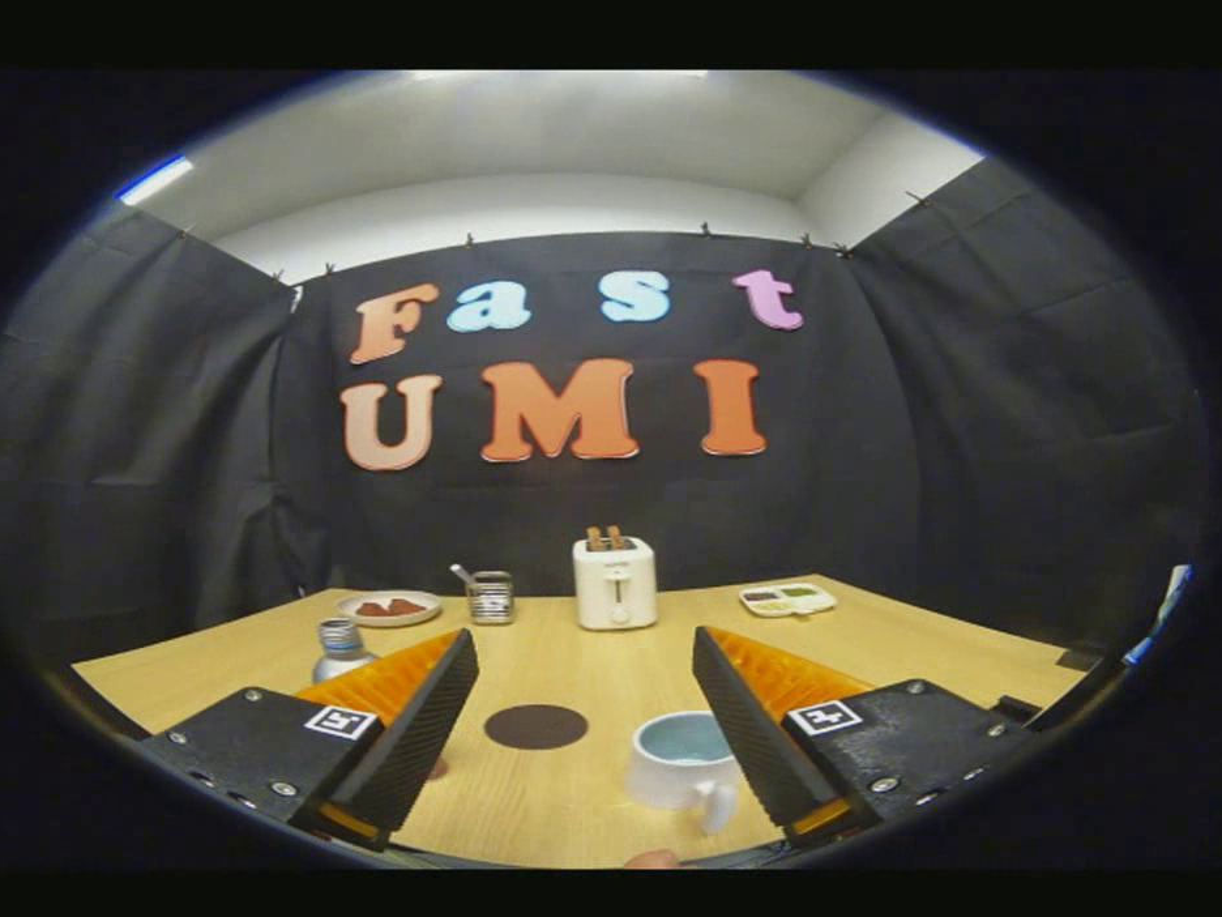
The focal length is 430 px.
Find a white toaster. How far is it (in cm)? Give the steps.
Location: (616, 589)
Opposite edges: (576, 586), (655, 581)
Apparent size = sqrt((655 - 576)**2 + (586 - 581)**2) = 79 px
Physical size ~ 12.6 cm
Distance = focal length * physical size / apparent size = 430 * 12.6 / 79 = 68.6 cm
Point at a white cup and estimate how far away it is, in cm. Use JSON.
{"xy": [686, 772], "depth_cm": 20.2}
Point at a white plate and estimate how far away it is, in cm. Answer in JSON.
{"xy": [419, 596], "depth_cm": 84.6}
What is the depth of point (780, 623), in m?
0.584
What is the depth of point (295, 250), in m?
1.235
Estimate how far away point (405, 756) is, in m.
0.074
